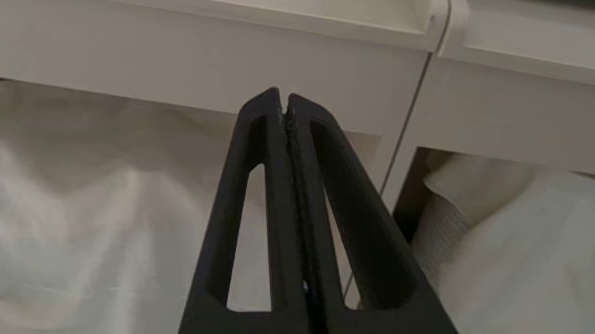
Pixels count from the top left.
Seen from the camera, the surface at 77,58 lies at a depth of 0.53 meters.
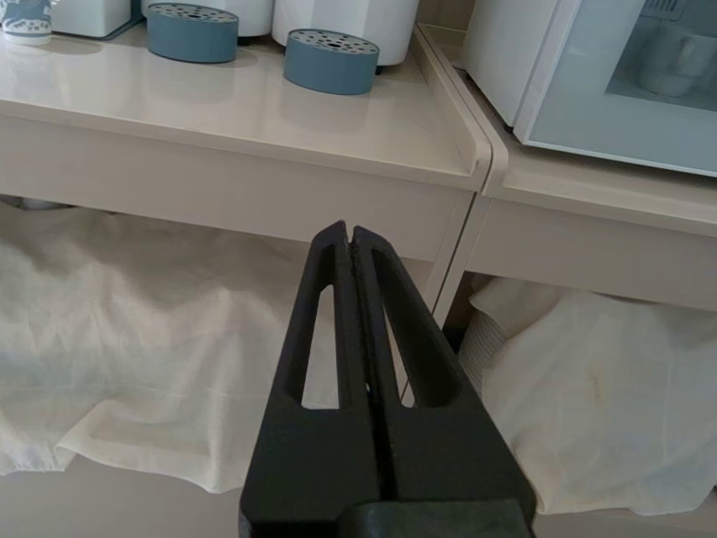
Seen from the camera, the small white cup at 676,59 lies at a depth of 0.56 meters.
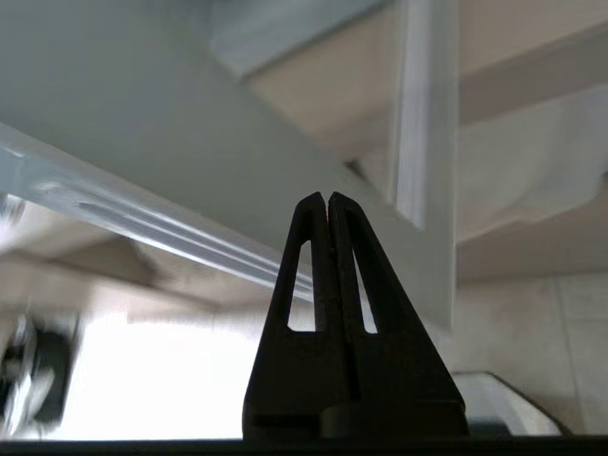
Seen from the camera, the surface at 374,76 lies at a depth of 0.48 meters.
